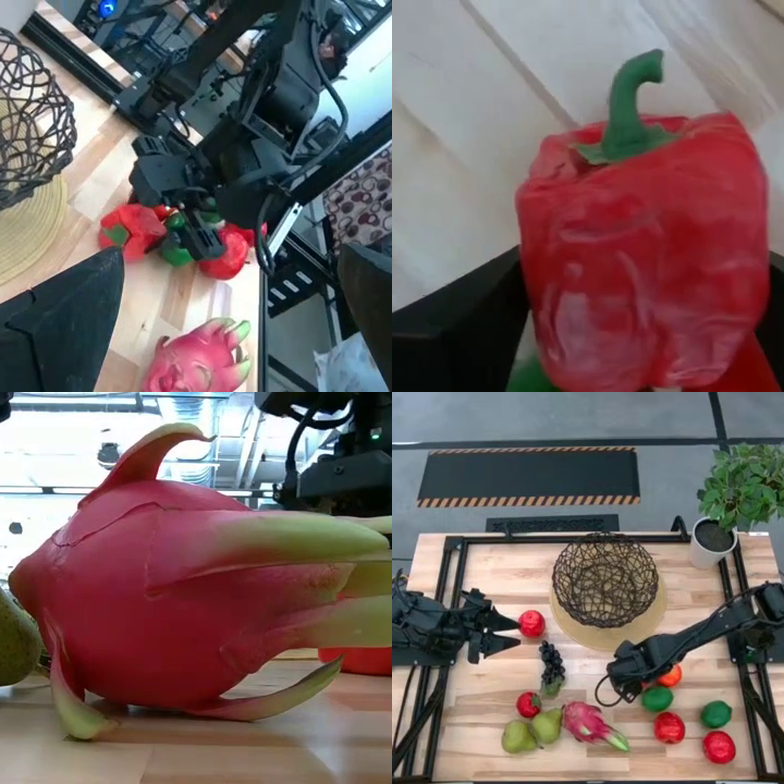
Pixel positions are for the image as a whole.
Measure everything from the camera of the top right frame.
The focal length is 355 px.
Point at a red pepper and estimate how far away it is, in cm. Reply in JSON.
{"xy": [645, 256], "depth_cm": 7.7}
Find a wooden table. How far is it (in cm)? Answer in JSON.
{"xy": [403, 142], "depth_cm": 13.9}
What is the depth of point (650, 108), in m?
0.135
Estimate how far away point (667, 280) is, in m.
0.079
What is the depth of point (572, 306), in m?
0.080
